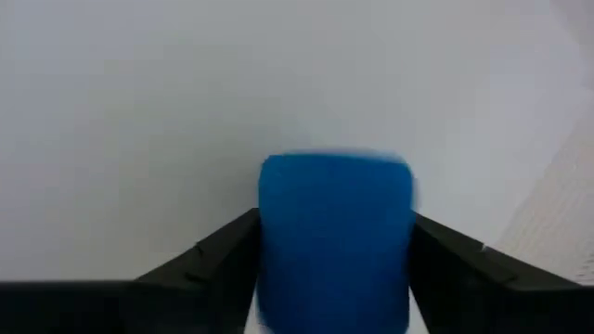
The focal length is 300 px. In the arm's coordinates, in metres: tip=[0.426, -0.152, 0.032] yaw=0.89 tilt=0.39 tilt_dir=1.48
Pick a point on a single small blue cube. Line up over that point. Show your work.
Single small blue cube: pixel (335, 238)
Where the gripper would land: (327, 220)
Error right in the picture: about -0.008 m, after correcting for the viewing angle (in raw pixels, the point is right of the landing spot)
Error up in the picture: about 0.004 m
Picture right, in the arm's axes = (cos(yaw), sin(yaw)) = (cos(0.89), sin(0.89)) = (0.629, 0.777)
Picture up, in the arm's axes = (-sin(yaw), cos(yaw)) = (-0.777, 0.629)
Move = error right * picture right + error up * picture up = -0.008 * (0.629, 0.777) + 0.004 * (-0.777, 0.629) = (-0.008, -0.004) m
Target = tip + move = (0.426, -0.152) + (-0.008, -0.004) = (0.418, -0.156) m
Distance to move = sqrt((-0.008)^2 + (-0.004)^2) = 0.009 m
Already lined up (within 0.02 m)? 0.009 < 0.02, so yes
